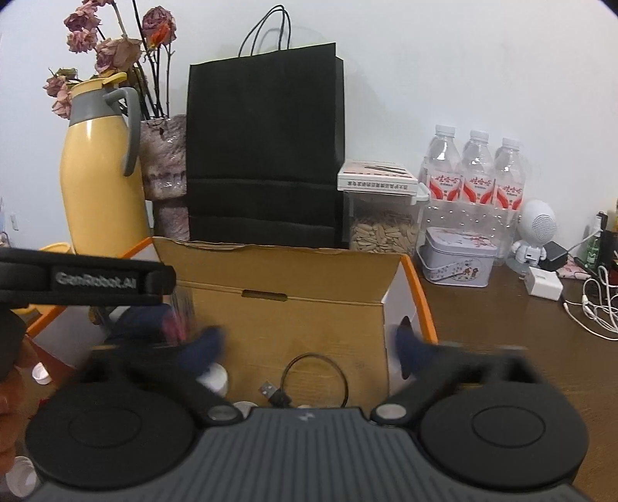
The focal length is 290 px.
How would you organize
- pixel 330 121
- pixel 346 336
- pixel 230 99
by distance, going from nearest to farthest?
pixel 346 336, pixel 330 121, pixel 230 99

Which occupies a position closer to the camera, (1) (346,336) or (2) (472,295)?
(1) (346,336)

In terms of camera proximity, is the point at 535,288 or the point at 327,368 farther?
the point at 535,288

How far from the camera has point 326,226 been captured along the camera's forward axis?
16.30 inches

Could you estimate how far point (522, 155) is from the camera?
0.388 m

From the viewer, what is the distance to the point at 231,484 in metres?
0.035

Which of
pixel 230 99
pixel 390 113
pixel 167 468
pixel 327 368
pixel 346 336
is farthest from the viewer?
pixel 390 113

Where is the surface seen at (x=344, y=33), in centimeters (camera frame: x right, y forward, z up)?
(6.2, 38.1, 38.6)

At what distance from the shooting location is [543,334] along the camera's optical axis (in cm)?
26.7

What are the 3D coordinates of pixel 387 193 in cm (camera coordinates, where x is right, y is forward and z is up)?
(9.6, 33.1, 7.8)

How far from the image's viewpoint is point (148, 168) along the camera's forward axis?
0.421 m

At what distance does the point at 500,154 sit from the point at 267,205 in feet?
1.320

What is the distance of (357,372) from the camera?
0.800ft

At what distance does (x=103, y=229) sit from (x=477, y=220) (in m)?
0.578

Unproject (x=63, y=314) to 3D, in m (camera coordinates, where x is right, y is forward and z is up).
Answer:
(-0.236, 0.199, -0.054)

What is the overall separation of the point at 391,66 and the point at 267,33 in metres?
0.233

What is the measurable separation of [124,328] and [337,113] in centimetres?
36.1

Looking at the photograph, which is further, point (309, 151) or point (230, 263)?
point (309, 151)

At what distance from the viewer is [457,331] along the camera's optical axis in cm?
29.1

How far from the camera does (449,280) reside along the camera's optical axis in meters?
0.380

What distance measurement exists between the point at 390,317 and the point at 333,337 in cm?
6.4

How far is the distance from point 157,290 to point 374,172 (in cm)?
31.0

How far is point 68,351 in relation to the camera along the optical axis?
195mm
